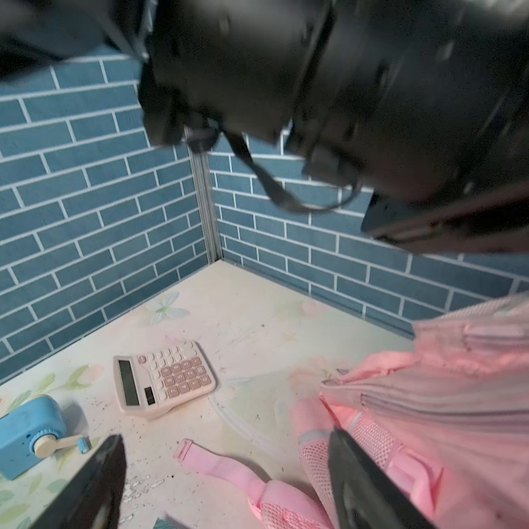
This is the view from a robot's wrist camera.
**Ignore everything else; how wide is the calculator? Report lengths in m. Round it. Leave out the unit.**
0.15

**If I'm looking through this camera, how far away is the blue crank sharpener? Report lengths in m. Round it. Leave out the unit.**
0.40

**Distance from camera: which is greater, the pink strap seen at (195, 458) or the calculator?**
calculator

